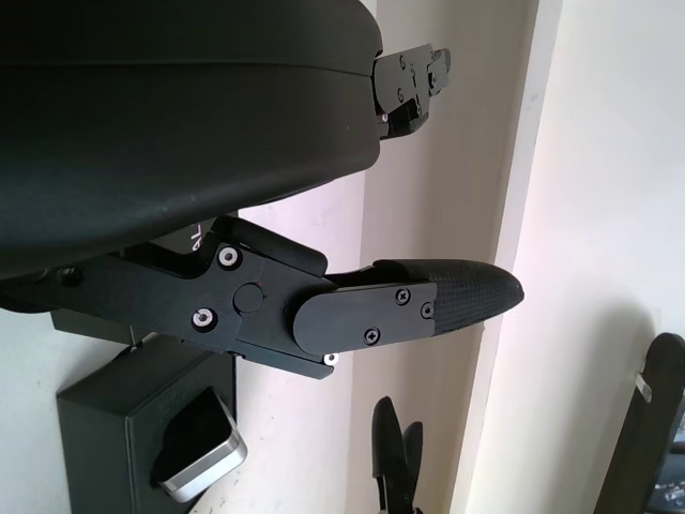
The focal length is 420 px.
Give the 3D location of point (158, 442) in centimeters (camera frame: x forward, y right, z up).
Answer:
(17.5, -7.7, -8.1)

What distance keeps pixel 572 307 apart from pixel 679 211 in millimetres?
130

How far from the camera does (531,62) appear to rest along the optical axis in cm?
34.1

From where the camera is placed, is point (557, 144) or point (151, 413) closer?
point (151, 413)

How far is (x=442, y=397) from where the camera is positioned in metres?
0.472

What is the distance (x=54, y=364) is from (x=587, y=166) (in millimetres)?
415

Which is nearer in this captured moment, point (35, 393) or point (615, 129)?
point (35, 393)

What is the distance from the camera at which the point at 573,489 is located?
0.488 meters

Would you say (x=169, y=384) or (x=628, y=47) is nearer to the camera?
(x=169, y=384)

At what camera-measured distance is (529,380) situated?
443mm

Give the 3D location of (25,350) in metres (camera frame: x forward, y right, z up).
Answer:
(0.150, -0.115, -0.036)

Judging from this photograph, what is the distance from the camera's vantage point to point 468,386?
444 mm

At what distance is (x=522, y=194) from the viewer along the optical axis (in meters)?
0.371

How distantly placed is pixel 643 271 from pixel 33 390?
48.1 cm

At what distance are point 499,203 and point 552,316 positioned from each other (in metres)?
0.129

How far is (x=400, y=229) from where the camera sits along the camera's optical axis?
0.450 metres

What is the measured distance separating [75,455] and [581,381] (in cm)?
45.9

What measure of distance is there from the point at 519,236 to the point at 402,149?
0.462ft

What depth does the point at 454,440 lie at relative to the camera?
475 mm

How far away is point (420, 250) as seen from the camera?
0.447m

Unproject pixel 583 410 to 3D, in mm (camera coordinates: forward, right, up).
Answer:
(454, 264, -175)
